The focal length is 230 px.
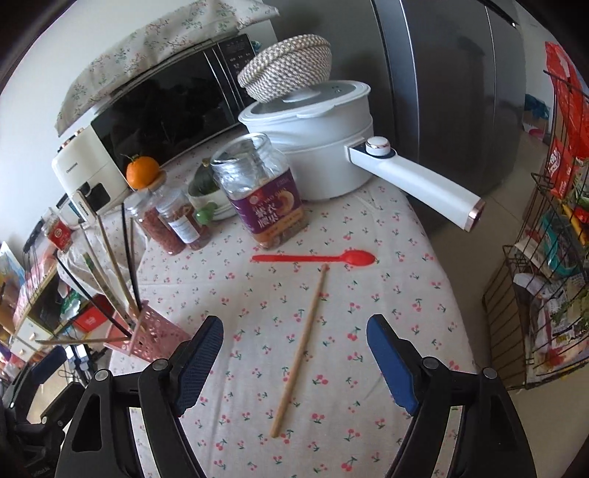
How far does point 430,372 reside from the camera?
0.069 metres

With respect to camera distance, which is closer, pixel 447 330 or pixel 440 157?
pixel 447 330

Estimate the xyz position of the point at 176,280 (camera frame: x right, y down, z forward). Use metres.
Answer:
(-0.226, 0.041, 0.384)

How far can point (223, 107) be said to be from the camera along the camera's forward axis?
1.491ft

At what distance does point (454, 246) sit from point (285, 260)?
57.7 cm

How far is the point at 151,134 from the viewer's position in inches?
16.44

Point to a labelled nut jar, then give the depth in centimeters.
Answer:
(263, 191), 28.8 centimeters

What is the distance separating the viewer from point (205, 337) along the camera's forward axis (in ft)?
0.299

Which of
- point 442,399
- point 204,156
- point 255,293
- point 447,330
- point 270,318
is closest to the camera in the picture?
point 442,399

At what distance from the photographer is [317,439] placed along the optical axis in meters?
0.181

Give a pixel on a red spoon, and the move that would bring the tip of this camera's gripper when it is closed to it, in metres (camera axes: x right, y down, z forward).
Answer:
[312,258], offset (0.023, -0.037, 0.203)

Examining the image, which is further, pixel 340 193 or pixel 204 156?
pixel 204 156

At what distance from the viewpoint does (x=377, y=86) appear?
360mm

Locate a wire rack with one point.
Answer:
(545, 275)

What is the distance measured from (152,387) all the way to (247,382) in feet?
0.711

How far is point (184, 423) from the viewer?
218 millimetres

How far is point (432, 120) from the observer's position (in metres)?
0.334

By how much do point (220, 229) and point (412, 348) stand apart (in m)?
0.414

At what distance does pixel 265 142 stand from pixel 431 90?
346 millimetres

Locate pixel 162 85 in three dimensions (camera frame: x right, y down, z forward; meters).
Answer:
(-0.314, -0.407, 0.342)
